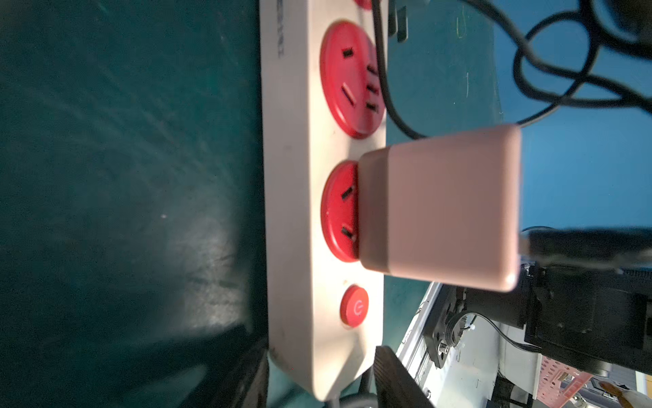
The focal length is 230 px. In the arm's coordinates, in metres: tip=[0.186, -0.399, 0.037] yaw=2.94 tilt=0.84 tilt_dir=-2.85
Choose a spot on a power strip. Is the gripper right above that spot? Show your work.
Power strip: at (293, 211)
Going straight down, the gripper lands at: (322, 346)
Offset right in the image ≈ -0.012 m
Offset up in the image ≈ 0.054 m
Image right, in the arm's axes = (cos(yaw), sin(yaw)) = (cos(2.94), sin(2.94)) = (-0.980, 0.200)
Image up, in the arm's axes = (-sin(yaw), cos(yaw)) = (-0.200, -0.980)
Move = offset right × image right + offset up × image up = -0.012 × (-0.980, 0.200) + 0.054 × (-0.200, -0.980) = (0.001, -0.055) m
New position = tip + move = (0.186, -0.399) + (0.001, -0.055) = (0.187, -0.454) m
Length of the move = √(0.001² + (-0.055)²) = 0.055 m
Lined up (within 0.02 m)? 0.055 ≥ 0.02, so no
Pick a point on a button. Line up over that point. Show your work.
Button: at (355, 305)
Going straight down, the gripper lands at: (322, 346)
Offset right in the image ≈ 0.008 m
Offset up in the image ≈ 0.018 m
Image right, in the arm's axes = (cos(yaw), sin(yaw)) = (cos(2.94), sin(2.94)) = (-0.980, 0.200)
Image up, in the arm's axes = (-sin(yaw), cos(yaw)) = (-0.200, -0.980)
Move = offset right × image right + offset up × image up = 0.008 × (-0.980, 0.200) + 0.018 × (-0.200, -0.980) = (-0.011, -0.016) m
New position = tip + move = (0.186, -0.399) + (-0.011, -0.016) = (0.175, -0.415) m
Length of the move = √((-0.011)² + (-0.016)²) = 0.019 m
Lined up before moving (within 0.02 m)? 0.019 < 0.02, so yes
